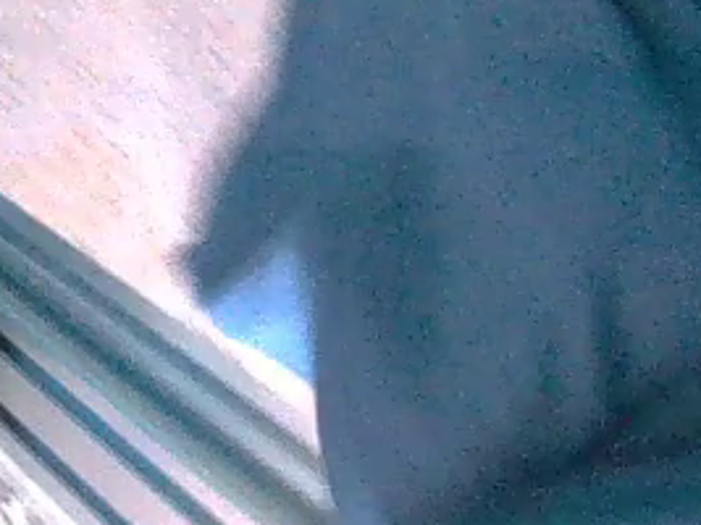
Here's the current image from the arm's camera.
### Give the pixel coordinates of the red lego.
no red lego in view

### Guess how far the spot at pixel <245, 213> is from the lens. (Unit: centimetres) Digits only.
26.0

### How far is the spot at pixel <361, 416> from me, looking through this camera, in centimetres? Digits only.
21.1

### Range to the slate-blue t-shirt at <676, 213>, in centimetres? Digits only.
18.7

